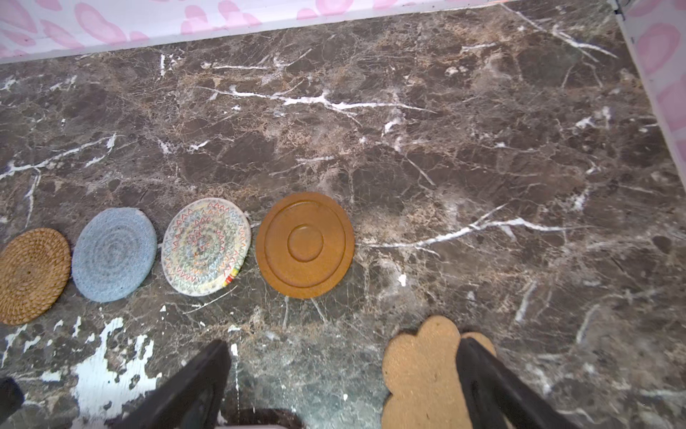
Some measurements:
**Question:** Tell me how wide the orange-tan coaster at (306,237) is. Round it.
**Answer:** Around 11 centimetres across.

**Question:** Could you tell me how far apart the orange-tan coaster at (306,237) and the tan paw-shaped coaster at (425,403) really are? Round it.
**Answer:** I'd say 19 centimetres.

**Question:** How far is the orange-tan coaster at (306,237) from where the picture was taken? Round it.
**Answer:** That's 27 centimetres.

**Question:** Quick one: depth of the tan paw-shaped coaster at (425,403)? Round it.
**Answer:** The camera is 22 centimetres from the tan paw-shaped coaster at (425,403).

